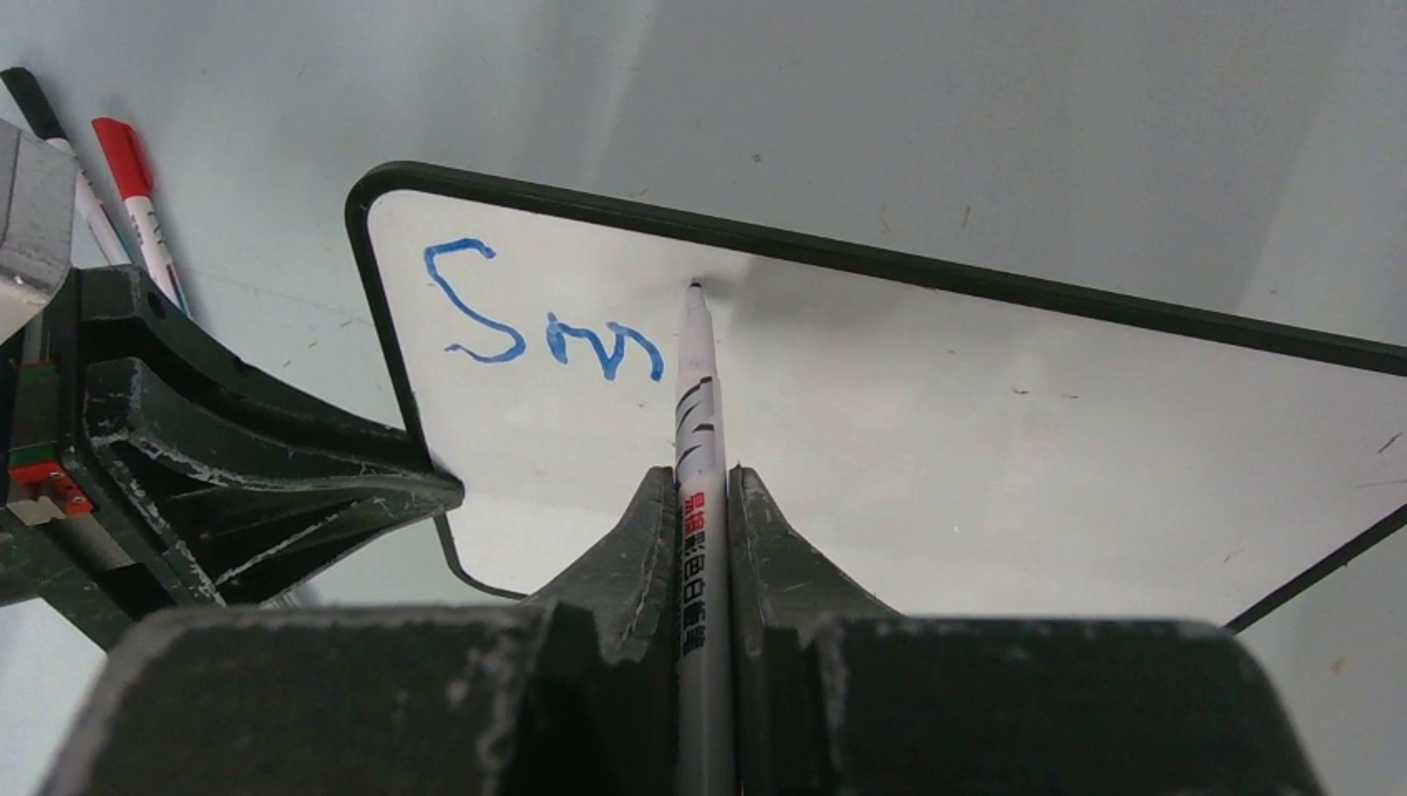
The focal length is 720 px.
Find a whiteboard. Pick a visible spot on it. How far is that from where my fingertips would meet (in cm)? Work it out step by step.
Where the fingertips would meet: pixel (706, 483), depth ≈ 14.9 cm
Whiteboard: pixel (1042, 460), depth ≈ 20.9 cm
Ahead = object depth − fingertip depth = 20.9 − 14.9 = 6.0 cm
Right of the fingertips ≈ 9.9 cm
Down from the fingertips ≈ 0.0 cm
Distance = √(ahead² + right² + down²) = √(6.0² + 9.9² + 0.0²) = 11.6 cm
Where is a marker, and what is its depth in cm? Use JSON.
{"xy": [705, 539], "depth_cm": 10.3}
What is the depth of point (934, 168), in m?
0.346
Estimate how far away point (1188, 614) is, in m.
0.244
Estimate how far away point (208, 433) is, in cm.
19.1
